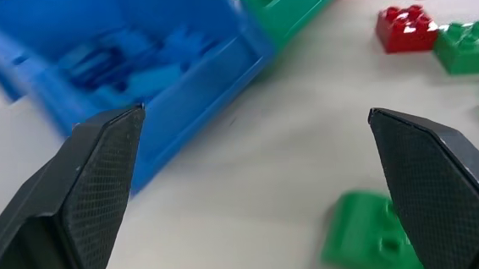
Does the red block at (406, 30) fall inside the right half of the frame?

Yes.

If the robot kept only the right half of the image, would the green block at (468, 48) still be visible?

Yes.

